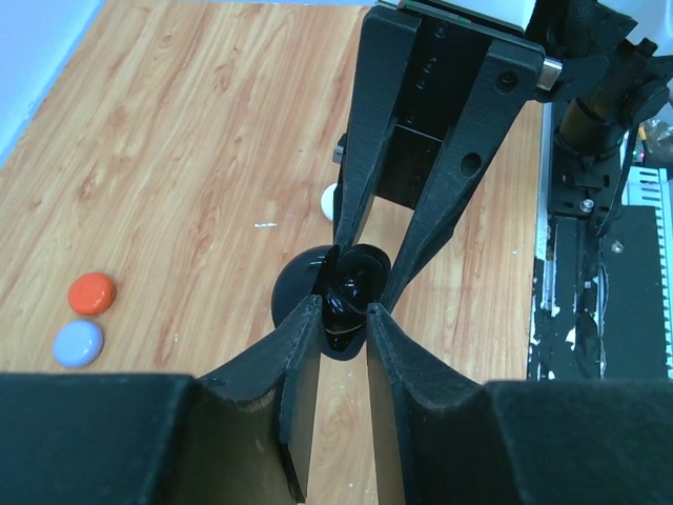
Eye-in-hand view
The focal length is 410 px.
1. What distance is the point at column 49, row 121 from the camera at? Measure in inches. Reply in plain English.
That's 23.4 in.
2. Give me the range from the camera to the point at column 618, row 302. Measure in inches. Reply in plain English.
The camera is 15.3 in from the point at column 618, row 302.
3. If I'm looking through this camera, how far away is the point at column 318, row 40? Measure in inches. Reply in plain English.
That's 23.2 in.
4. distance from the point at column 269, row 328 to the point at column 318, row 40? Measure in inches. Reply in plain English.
Estimated: 16.6 in.
